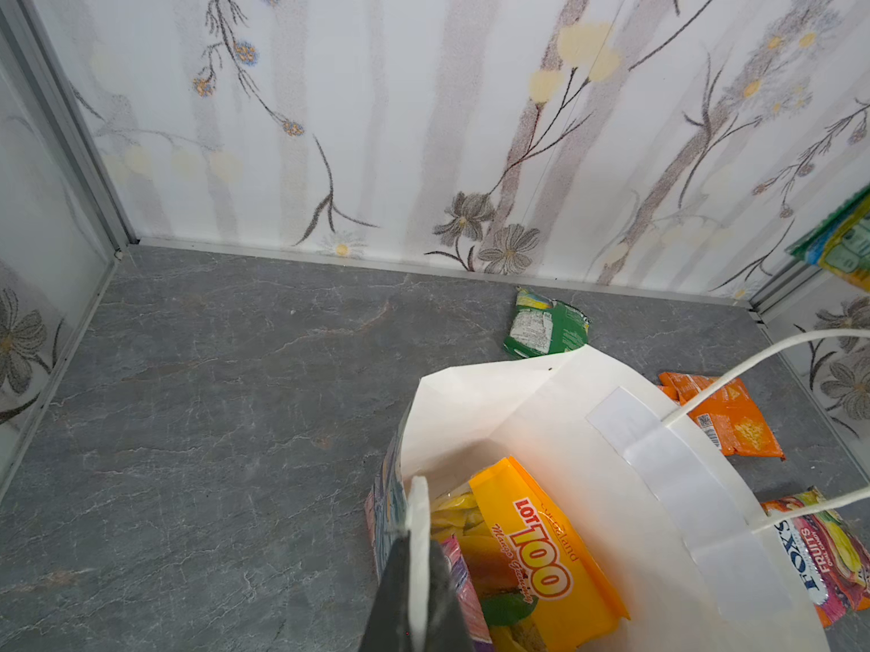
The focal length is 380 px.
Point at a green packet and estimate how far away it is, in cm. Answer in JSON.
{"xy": [550, 329], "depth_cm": 56.5}
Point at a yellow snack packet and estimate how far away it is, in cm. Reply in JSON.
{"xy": [550, 602], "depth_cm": 24.8}
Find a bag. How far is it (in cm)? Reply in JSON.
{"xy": [671, 523], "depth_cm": 23.3}
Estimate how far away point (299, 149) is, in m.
0.50
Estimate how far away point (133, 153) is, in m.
0.48
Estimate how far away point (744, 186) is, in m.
0.62
